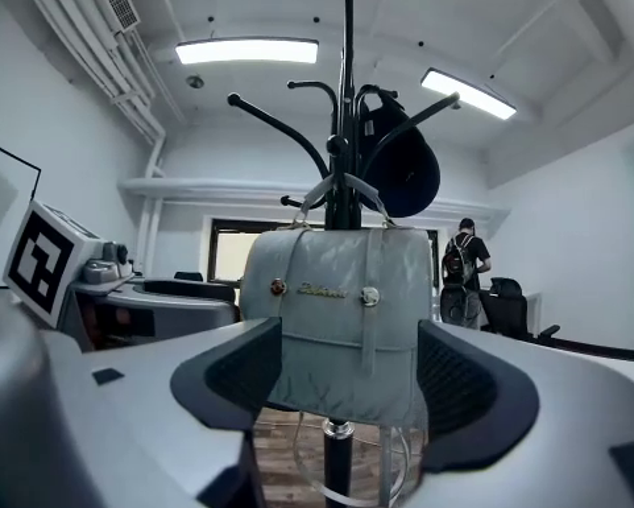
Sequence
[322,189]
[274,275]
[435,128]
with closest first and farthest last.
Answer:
[274,275]
[322,189]
[435,128]

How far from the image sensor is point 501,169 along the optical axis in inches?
83.29

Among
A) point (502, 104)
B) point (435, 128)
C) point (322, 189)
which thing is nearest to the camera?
point (322, 189)

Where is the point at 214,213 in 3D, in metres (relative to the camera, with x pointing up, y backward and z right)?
(0.515, -2.530, -1.382)

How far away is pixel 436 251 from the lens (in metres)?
2.76

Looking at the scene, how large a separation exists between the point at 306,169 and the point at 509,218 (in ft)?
9.99

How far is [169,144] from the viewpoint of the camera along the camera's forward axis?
2238 mm

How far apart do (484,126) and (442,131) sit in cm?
64.1

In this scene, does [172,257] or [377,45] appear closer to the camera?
[377,45]

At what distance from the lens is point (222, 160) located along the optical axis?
2.32m

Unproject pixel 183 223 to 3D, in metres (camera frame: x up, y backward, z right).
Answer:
(0.362, -2.456, -1.790)

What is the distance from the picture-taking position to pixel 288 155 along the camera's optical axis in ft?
7.78

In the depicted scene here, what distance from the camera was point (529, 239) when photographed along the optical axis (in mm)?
1812

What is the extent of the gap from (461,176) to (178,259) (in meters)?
4.20

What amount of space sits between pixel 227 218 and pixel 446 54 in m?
3.15

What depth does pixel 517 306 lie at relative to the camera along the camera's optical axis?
105.2 cm

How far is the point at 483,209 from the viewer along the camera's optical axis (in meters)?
2.20

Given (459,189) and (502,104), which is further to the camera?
(459,189)

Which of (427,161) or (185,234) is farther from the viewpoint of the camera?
(185,234)

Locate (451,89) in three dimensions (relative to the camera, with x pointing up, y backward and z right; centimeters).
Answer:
(142.8, -114.0, 113.8)

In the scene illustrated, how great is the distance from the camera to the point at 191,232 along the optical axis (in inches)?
97.42

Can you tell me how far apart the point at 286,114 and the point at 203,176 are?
1.36 metres

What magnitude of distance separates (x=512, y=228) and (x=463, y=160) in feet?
4.31
